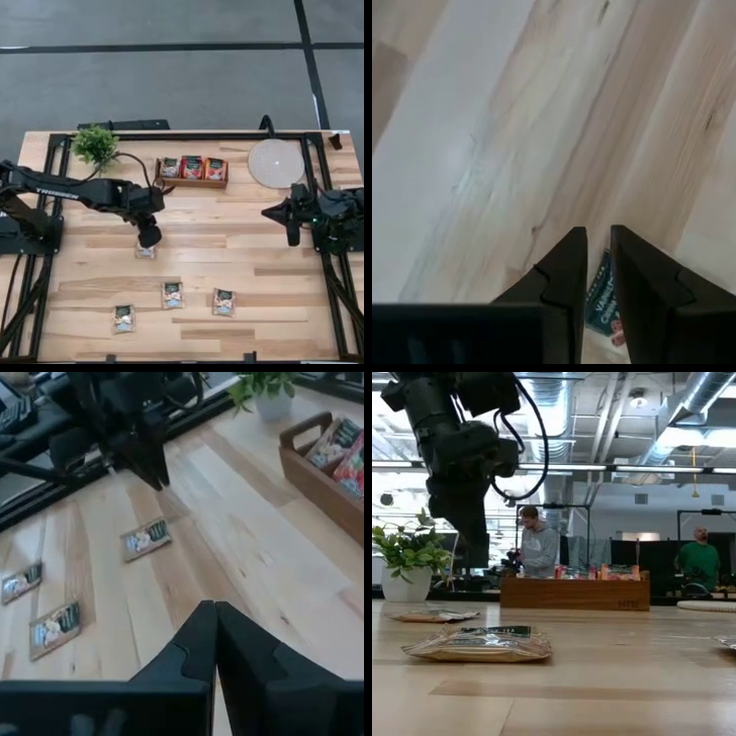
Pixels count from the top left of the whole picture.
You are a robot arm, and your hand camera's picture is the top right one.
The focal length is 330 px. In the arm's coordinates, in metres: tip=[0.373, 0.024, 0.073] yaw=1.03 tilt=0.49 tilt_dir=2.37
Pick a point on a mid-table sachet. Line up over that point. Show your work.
Mid-table sachet: pixel (602, 299)
Going straight down, the gripper lands at: (574, 236)
Gap right in the image ≈ 0.015 m
Gap up in the image ≈ -0.034 m
Image right, in the arm's axes = (cos(yaw), sin(yaw)) = (cos(1.03), sin(1.03)) = (0.515, 0.857)
Image up, in the arm's axes = (-sin(yaw), cos(yaw)) = (-0.857, 0.515)
Move = gap right * image right + gap up * image up = 0.015 * (0.515, 0.857) + (-0.034) * (-0.857, 0.515) = (0.037, -0.005) m
Target = tip + move = (0.373, 0.024) + (0.037, -0.005) = (0.410, 0.019) m
Distance to move = sqrt(0.037^2 + (-0.005)^2) = 0.037 m
Already lined up (within 0.02 m)? 0.037 >= 0.02, so no
